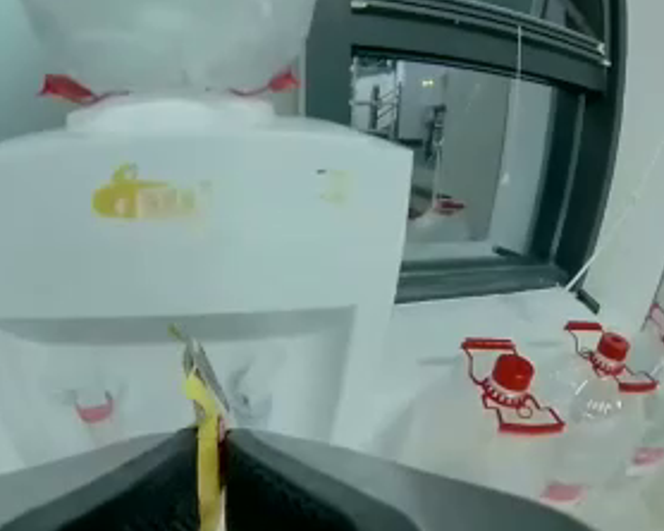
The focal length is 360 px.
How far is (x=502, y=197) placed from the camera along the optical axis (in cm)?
151.4

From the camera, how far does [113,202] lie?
0.567 feet

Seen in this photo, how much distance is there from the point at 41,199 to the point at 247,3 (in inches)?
6.54

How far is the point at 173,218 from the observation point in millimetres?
187

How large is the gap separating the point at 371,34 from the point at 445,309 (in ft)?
2.387

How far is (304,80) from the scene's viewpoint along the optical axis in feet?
2.321

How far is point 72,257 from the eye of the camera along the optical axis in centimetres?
17.6

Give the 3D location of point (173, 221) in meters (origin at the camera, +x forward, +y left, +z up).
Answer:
(0.187, 0.088, 0.025)

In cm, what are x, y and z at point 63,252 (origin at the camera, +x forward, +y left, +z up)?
(17.3, 15.6, 0.7)

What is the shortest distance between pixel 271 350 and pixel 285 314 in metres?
0.030

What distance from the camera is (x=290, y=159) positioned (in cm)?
19.4

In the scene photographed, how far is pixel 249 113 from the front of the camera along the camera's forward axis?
0.834ft

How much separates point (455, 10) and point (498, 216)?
37.82 inches

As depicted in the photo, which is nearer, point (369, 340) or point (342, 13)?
point (369, 340)

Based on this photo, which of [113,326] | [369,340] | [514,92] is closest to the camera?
[113,326]

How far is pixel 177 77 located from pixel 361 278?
183 mm

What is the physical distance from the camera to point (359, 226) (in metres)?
0.221

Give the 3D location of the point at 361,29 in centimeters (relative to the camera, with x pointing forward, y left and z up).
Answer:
(71.2, -9.0, 49.6)

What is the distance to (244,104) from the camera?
0.254m

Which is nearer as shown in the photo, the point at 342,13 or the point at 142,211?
the point at 142,211

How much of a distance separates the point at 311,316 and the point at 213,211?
3.78 inches

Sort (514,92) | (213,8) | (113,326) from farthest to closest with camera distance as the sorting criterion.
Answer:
(514,92), (113,326), (213,8)

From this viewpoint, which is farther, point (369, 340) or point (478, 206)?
point (478, 206)
